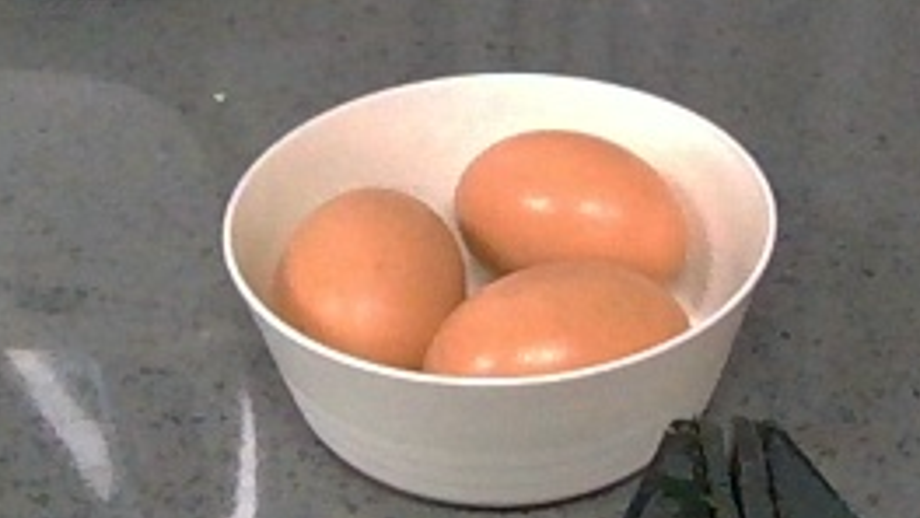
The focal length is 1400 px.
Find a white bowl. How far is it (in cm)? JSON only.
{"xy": [547, 435], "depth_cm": 26.7}
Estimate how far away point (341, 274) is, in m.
0.291
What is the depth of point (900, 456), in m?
0.303
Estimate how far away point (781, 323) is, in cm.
34.3
